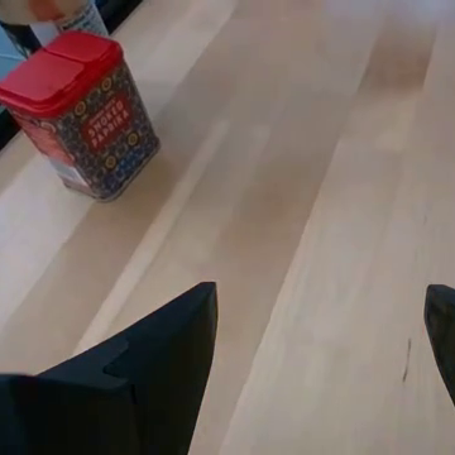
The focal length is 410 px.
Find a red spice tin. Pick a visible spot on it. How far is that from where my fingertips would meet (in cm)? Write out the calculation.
Where the fingertips would meet: at (312, 303), depth ≈ 11.0 cm
Red spice tin: at (81, 114), depth ≈ 22.9 cm
Forward = object depth − fingertip depth = 22.9 − 11.0 = 11.9 cm
Right of the fingertips ≈ -11.8 cm
Down from the fingertips ≈ -8.5 cm
Total distance = √(forward² + right² + down²) = √(11.9² + (-11.8)² + (-8.5)²) = 18.8 cm
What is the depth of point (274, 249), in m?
0.25
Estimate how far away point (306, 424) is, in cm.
19.5
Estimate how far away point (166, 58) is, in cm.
35.8
